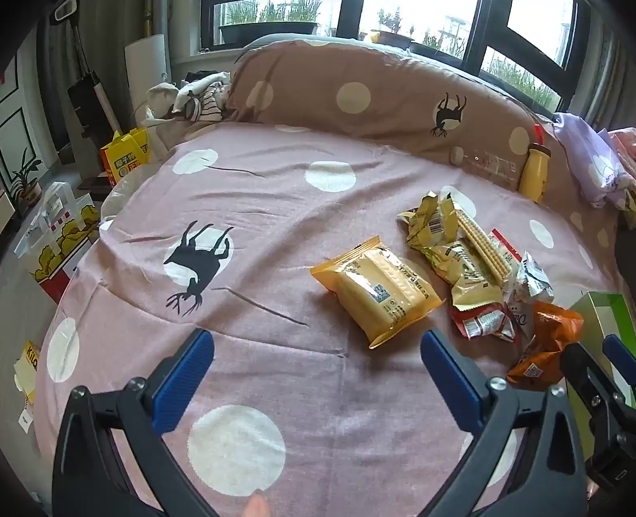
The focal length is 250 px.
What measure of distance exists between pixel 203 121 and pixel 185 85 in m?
0.10

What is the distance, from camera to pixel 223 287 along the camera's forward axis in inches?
7.54

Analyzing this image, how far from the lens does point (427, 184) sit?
0.33 metres

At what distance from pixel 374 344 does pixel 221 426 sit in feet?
0.41

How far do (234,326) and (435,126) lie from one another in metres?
0.50

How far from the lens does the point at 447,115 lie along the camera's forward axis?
0.39 m

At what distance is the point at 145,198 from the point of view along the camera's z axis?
0.845ft

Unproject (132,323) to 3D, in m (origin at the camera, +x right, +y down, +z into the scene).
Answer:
(-0.157, 0.054, 0.161)

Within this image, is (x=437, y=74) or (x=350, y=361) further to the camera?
(x=437, y=74)

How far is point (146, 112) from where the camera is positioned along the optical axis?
1.240 feet

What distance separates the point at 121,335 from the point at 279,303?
144mm

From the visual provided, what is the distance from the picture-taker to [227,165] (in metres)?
0.31

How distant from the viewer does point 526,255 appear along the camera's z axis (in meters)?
0.20

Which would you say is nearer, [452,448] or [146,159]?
[452,448]

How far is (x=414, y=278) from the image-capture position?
19.6 centimetres

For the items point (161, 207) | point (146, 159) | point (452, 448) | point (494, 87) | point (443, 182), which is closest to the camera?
point (452, 448)

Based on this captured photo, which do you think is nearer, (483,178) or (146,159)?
(483,178)

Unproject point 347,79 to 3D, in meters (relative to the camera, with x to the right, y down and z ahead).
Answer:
(0.057, -0.349, 0.387)

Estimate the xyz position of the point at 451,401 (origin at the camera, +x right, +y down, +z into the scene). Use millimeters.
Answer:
(50, 53, 72)

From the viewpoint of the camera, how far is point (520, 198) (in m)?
0.37

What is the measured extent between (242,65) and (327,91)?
0.19 metres

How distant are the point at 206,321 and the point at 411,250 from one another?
0.21 metres

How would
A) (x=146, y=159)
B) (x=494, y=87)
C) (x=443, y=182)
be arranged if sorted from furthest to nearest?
(x=146, y=159) > (x=494, y=87) > (x=443, y=182)
